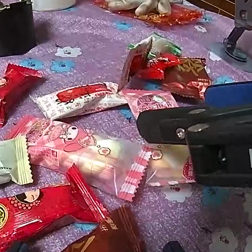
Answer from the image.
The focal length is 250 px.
What's the depth of the bright red foil candy packet near (33, 213) in this frame (cm)?
11.1 cm
how far the surface at (187, 126) from the surface at (52, 169)
Answer in cm.
8.4 cm
In this picture, how far from the camera is the surface at (187, 126) (cm)?
11.5 cm
